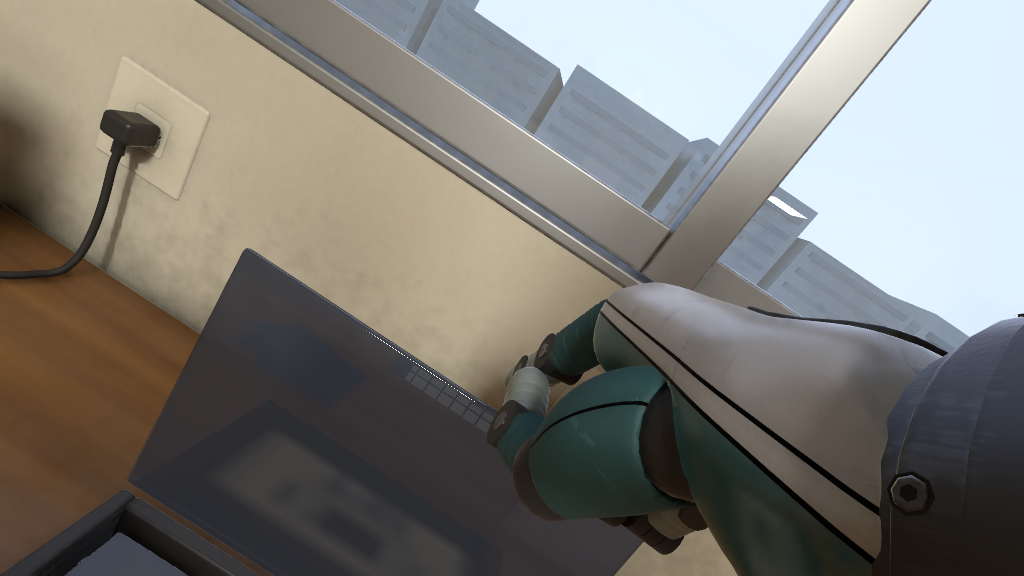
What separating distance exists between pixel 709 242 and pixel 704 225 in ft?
0.045

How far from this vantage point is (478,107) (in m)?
0.342

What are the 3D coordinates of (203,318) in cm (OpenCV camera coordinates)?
(-28.2, 2.8, 41.3)

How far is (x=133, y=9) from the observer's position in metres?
0.350

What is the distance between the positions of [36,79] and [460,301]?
40.1 centimetres

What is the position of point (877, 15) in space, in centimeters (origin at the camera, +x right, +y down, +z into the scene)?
(23.6, -17.6, 29.2)

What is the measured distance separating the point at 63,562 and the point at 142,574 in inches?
1.26

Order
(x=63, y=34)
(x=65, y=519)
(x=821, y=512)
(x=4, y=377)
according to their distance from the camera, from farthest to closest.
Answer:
(x=63, y=34) → (x=4, y=377) → (x=65, y=519) → (x=821, y=512)

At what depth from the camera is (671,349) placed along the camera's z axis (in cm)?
9.0

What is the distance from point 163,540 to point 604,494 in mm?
240

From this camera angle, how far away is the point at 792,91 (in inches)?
12.19

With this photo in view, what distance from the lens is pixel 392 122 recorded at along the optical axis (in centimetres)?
34.4

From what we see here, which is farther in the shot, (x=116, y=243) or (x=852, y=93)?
(x=116, y=243)

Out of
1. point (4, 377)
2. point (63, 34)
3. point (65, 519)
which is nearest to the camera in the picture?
point (65, 519)

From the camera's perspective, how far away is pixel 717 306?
0.098 metres

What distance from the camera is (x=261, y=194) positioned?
374mm

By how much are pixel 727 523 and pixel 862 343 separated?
32 millimetres

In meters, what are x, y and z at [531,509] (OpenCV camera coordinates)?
(0.005, 0.057, 0.115)

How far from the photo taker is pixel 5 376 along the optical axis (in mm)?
292

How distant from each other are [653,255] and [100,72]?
1.545ft

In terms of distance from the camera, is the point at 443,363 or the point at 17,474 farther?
the point at 443,363

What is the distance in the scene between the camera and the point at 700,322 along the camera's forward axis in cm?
9.0

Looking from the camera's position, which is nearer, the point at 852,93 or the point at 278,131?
the point at 852,93
